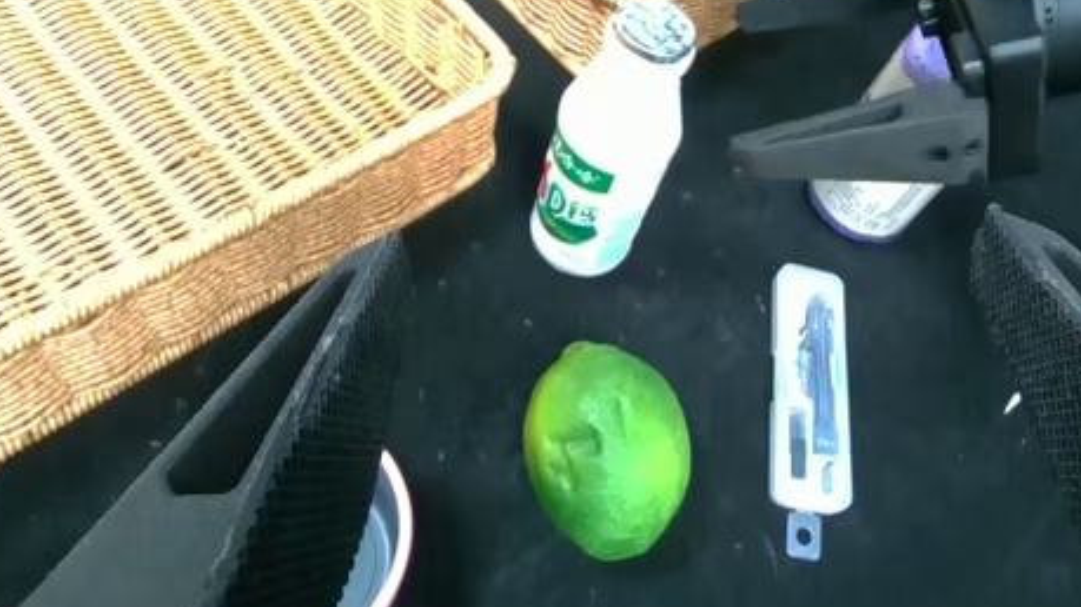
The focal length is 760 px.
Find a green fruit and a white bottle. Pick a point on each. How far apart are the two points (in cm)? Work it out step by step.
Green fruit: pixel (606, 424), depth ≈ 28.1 cm
White bottle: pixel (615, 137), depth ≈ 29.6 cm
Offset in the image plane ≈ 10.9 cm
Depth offset = 29.6 − 28.1 = 1.5 cm
Distance = √(offset in the image plane² + depth offset²) = √(10.9² + 1.5²) = 11.0 cm
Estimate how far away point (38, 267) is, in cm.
30.5
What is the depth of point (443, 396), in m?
0.331
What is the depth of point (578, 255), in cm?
36.3
